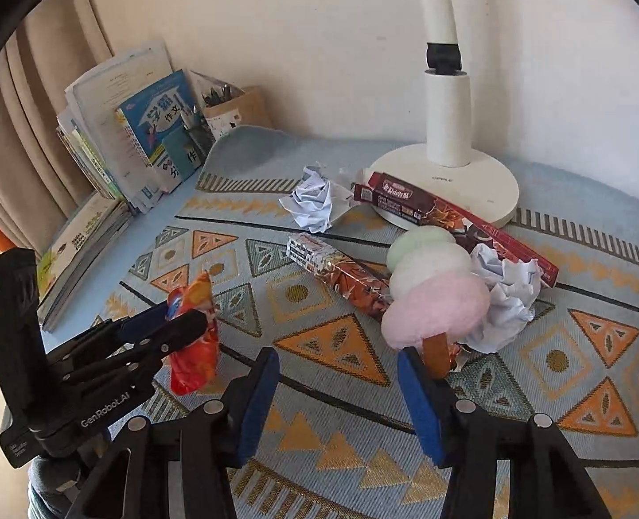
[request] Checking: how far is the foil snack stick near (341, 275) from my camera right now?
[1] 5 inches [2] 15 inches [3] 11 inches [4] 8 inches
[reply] [4]
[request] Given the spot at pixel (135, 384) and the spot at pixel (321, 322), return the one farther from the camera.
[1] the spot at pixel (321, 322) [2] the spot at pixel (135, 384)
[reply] [1]
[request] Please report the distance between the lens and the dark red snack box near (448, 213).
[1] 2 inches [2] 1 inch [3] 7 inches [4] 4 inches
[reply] [3]
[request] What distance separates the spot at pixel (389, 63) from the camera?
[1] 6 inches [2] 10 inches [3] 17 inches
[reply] [2]
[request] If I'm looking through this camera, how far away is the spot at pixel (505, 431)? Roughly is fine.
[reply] 2 inches
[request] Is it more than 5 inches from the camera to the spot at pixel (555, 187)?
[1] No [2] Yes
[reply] [2]
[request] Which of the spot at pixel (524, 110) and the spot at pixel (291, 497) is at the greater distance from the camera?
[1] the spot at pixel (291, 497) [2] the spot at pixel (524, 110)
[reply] [2]
